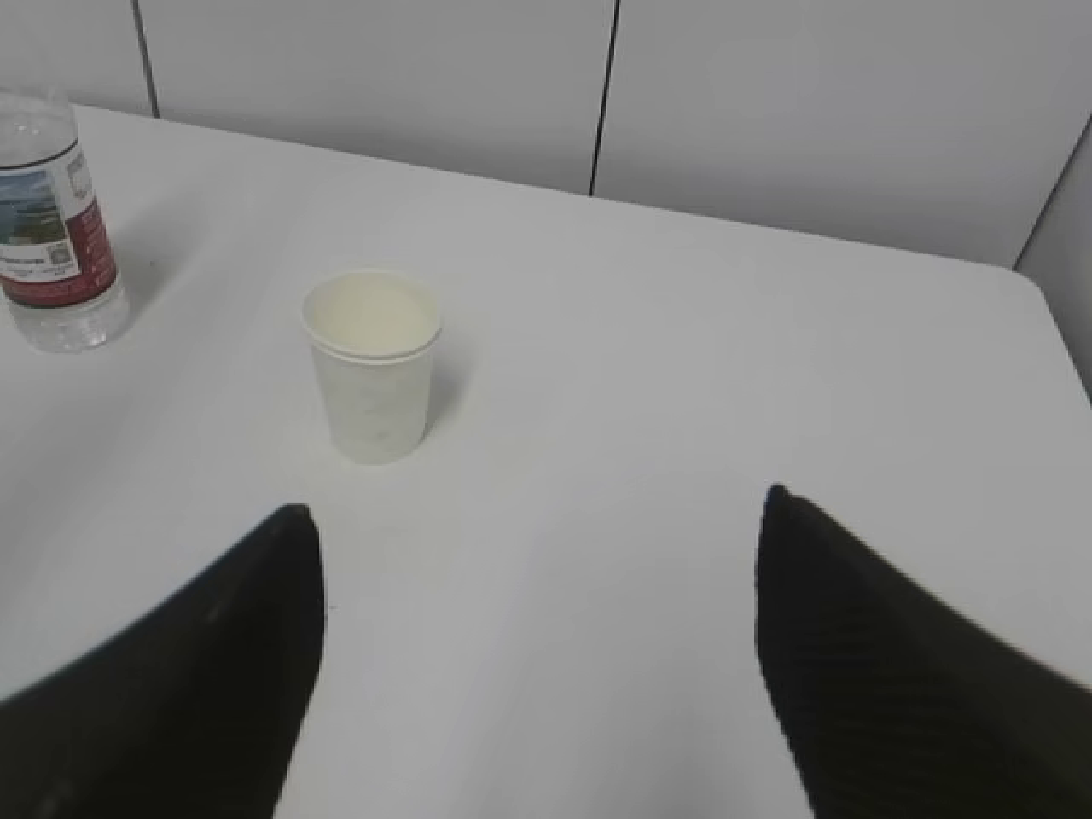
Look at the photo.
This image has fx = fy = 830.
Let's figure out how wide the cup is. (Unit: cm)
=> 6.2
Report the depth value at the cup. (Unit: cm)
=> 41.3
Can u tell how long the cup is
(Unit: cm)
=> 10.6
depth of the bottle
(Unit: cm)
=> 46.4
